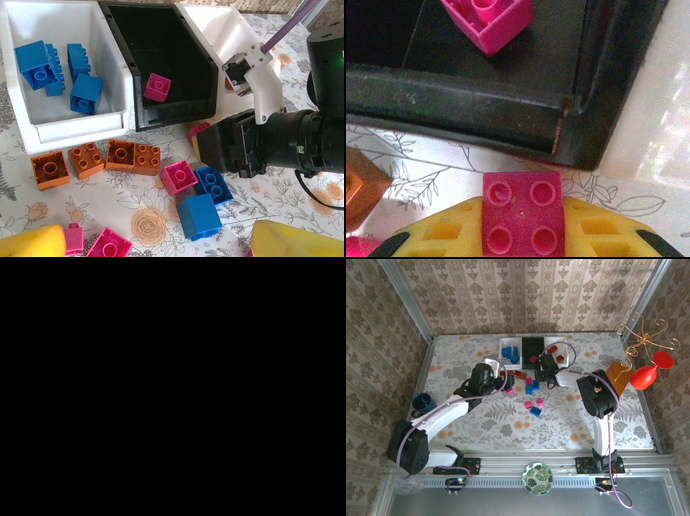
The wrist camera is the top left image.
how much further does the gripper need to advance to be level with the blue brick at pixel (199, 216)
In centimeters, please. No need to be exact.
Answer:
13 cm
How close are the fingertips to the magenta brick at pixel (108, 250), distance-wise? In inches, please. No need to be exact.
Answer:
6 in
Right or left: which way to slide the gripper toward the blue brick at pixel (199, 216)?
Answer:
right
